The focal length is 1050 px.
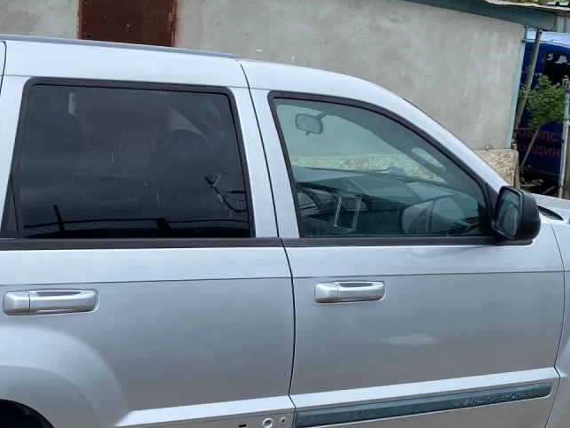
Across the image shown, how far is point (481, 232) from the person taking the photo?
153 inches

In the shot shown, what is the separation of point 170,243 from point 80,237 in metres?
0.29

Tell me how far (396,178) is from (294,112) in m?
0.51

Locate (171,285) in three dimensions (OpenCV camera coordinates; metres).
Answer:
(-0.33, 0.21, 3.07)

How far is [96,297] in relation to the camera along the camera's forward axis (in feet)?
9.55

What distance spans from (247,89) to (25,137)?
0.82 m

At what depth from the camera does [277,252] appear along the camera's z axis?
3345 millimetres

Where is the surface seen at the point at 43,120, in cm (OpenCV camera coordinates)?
(-70, -27, 300)

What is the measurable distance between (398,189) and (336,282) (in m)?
0.56

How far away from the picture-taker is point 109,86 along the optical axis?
3181mm

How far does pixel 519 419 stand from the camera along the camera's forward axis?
407cm

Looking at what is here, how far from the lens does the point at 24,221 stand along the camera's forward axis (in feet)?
9.47

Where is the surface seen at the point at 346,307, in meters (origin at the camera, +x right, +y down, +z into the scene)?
(0.20, 0.30, 3.47)

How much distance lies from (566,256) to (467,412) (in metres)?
0.71

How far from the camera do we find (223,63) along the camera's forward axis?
347 centimetres

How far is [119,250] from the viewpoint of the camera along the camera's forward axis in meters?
3.02

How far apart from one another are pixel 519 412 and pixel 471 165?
0.95 meters

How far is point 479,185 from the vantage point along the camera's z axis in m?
3.92
